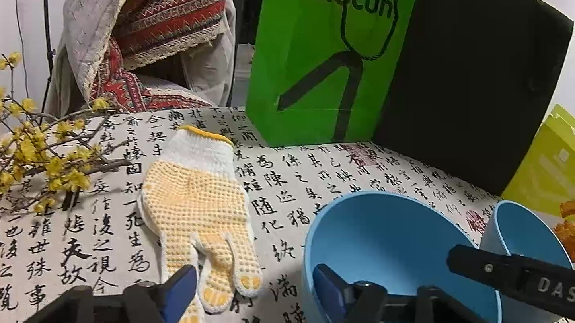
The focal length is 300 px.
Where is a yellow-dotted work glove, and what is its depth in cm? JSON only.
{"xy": [198, 203], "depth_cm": 25.3}
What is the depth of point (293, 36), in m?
0.280
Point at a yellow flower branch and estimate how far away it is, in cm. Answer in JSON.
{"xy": [19, 159], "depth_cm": 21.1}
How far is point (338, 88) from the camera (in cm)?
34.3
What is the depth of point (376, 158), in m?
0.391
